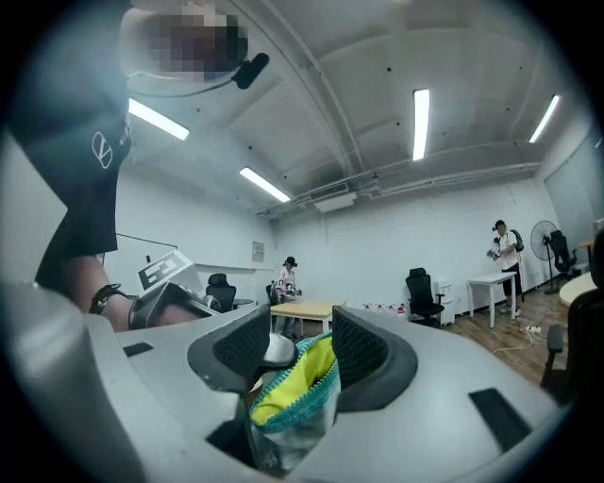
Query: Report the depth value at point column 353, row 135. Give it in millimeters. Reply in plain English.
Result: From where the picture was taken, point column 353, row 135 is about 2290 millimeters away.
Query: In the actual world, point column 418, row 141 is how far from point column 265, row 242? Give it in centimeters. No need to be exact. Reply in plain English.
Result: A string stretched from point column 418, row 141 to point column 265, row 242 would measure 435 centimeters.
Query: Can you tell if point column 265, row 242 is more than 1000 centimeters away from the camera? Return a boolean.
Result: False
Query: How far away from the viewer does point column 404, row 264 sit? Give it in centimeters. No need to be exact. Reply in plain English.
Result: The distance from the camera to point column 404, row 264 is 261 centimeters.
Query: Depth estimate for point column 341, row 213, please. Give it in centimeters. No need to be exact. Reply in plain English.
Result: Point column 341, row 213 is at a depth of 366 centimeters.
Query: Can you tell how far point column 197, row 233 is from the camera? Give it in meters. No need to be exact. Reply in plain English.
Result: Point column 197, row 233 is at a depth of 2.64 meters.
